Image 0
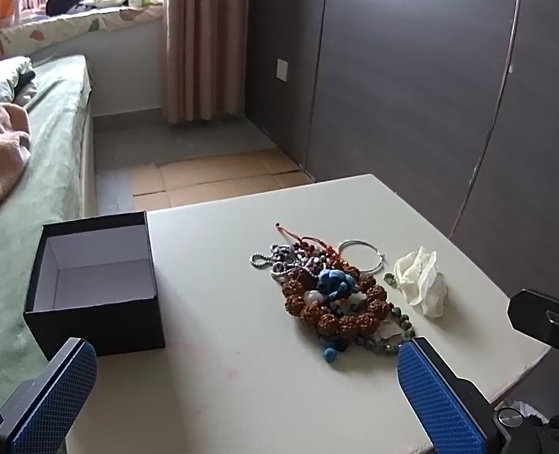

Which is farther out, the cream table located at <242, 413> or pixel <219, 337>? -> pixel <219, 337>
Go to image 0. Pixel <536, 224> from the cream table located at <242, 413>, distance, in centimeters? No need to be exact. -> 68 cm
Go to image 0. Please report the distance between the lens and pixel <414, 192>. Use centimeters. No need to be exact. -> 94 cm
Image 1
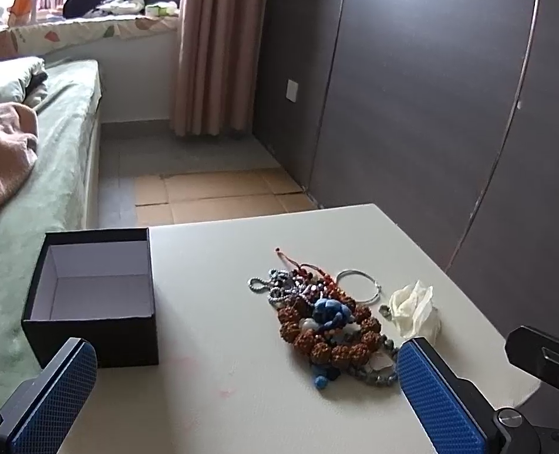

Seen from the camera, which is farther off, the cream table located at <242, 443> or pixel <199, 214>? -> pixel <199, 214>
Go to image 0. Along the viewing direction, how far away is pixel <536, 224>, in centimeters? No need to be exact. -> 60 cm
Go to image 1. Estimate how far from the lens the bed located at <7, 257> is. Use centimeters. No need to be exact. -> 33 cm
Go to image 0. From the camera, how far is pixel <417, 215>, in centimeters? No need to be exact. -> 46 cm
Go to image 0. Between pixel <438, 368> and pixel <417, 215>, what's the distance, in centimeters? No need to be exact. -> 41 cm
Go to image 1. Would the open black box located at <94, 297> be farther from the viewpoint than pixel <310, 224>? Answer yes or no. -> no
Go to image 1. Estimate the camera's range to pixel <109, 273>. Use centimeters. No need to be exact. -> 33 cm
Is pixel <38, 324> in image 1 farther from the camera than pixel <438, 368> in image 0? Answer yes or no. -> yes
